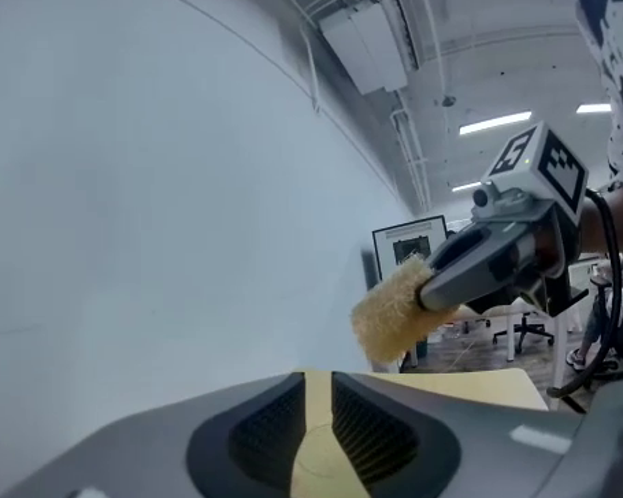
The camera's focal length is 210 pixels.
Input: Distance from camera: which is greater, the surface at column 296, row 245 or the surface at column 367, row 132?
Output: surface at column 367, row 132
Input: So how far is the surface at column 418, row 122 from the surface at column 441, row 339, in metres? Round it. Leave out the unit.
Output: 3.7
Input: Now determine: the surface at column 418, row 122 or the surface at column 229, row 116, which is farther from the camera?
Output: surface at column 418, row 122
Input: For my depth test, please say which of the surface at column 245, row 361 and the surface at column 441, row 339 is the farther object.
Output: surface at column 441, row 339
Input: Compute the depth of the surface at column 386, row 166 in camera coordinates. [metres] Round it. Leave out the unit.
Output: 3.3
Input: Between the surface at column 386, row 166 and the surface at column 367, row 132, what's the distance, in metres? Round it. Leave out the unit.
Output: 0.9
